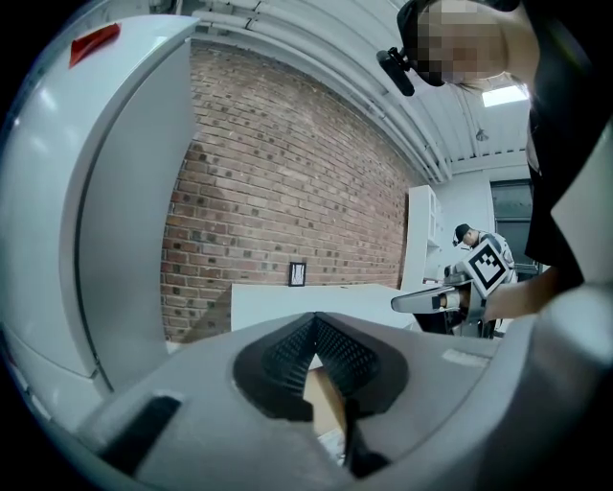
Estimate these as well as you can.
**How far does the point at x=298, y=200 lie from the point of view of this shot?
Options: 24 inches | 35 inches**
35 inches

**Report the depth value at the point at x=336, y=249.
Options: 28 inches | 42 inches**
42 inches

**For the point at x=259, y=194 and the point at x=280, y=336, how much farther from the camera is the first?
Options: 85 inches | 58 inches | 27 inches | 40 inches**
27 inches

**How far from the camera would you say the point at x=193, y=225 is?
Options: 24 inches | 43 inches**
24 inches

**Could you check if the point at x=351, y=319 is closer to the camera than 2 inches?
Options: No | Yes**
No

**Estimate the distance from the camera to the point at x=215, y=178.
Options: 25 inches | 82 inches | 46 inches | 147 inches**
25 inches

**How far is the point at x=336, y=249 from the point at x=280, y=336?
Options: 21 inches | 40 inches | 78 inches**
40 inches

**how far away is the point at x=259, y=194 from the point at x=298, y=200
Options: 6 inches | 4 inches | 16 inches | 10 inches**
10 inches

